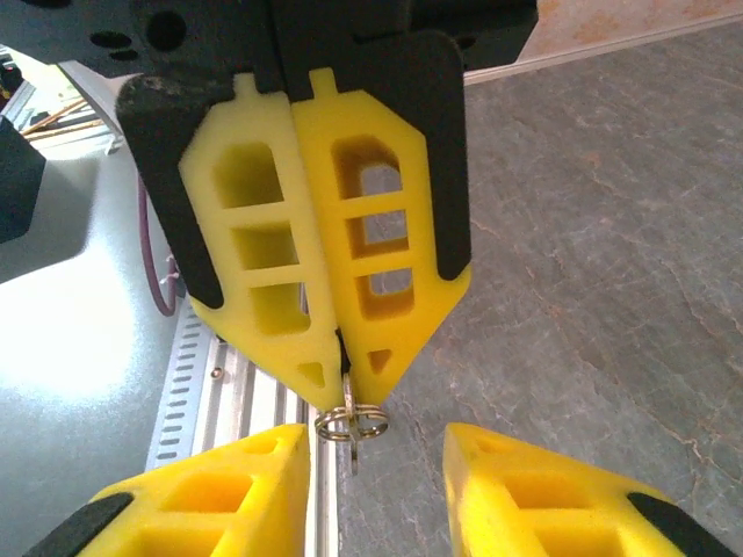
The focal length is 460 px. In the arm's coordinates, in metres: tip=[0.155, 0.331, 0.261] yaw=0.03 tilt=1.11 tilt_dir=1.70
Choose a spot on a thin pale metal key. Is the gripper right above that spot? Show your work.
Thin pale metal key: at (350, 425)
Where the gripper would land: (378, 445)
Gap right in the picture ~ -0.004 m
Gap up in the picture ~ 0.002 m
Picture right, in the arm's axes = (cos(yaw), sin(yaw)) = (cos(0.03), sin(0.03)) = (1.000, 0.030)
Picture up, in the arm's axes = (-sin(yaw), cos(yaw)) = (-0.030, 1.000)
Move = gap right * picture right + gap up * picture up = -0.004 * (1.000, 0.030) + 0.002 * (-0.030, 1.000) = (-0.004, 0.002) m
New position = tip + move = (0.155, 0.331) + (-0.004, 0.002) = (0.151, 0.333) m
Length of the move = sqrt((-0.004)**2 + 0.002**2) = 0.004 m
Lined up (within 0.02 m)? 0.004 < 0.02, so yes
